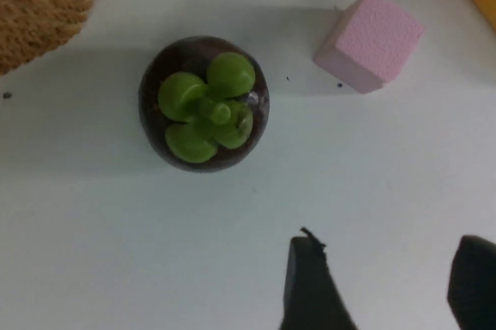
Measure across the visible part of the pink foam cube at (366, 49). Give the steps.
Real size ≈ 4.9 cm
Edges: (344, 83), (396, 5)
Size in the image = √((396 - 344)² + (83 - 5)²) = 94 px
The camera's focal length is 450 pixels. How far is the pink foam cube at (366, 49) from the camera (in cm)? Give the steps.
Distance = focal length × real size / size in the image = 450 × 4.9 / 94 = 23.5 cm
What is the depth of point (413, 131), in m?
0.265
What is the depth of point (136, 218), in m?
0.237
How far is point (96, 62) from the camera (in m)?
0.241
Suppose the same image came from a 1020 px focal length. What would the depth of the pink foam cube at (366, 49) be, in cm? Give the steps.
Distance = focal length × real size / size in the image = 1020 × 4.9 / 94 = 53.2 cm
